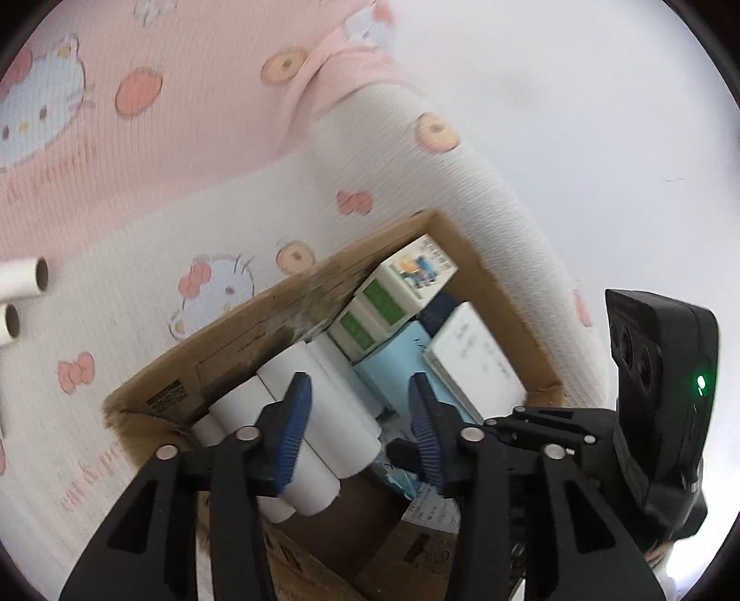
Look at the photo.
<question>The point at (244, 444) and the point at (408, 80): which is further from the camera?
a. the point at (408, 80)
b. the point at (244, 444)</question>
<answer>a</answer>
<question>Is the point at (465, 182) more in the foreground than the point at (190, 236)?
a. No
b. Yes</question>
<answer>b</answer>
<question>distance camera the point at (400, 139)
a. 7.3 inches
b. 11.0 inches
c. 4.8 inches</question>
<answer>b</answer>
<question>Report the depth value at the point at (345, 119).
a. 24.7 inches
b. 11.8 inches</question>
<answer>b</answer>
